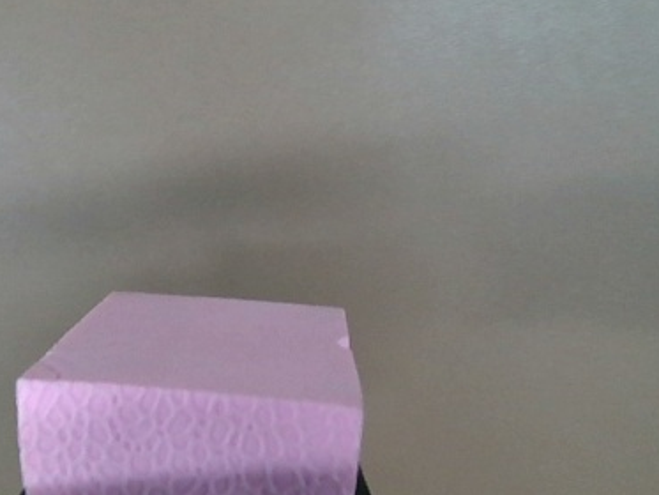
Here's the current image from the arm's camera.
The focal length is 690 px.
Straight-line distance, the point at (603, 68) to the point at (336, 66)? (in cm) Close to 11.5 cm.
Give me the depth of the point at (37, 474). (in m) I'd say 0.118 m.
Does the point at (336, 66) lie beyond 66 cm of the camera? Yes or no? no
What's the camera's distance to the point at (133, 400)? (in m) I'd estimate 0.115 m.
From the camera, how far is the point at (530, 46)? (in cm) The camera is 30.8 cm from the point at (530, 46).
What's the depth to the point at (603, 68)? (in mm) Roughly 308 mm.
